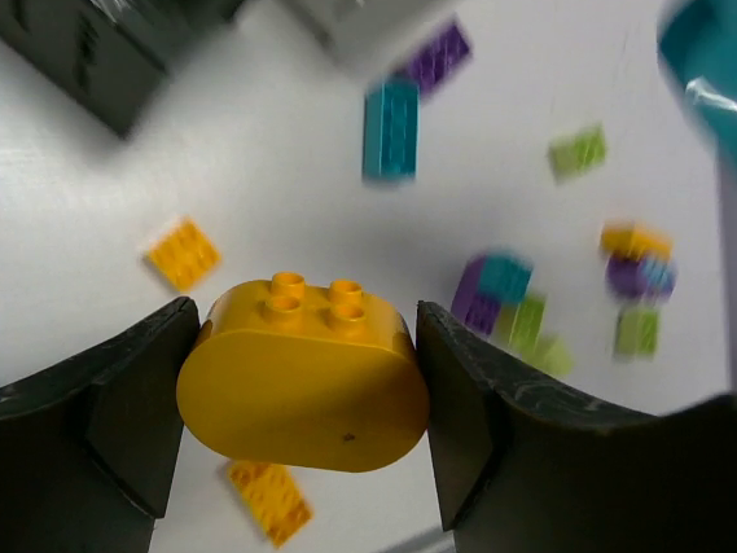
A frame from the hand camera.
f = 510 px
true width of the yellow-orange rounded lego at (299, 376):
5.6 centimetres.
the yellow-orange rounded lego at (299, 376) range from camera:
12.2 centimetres.
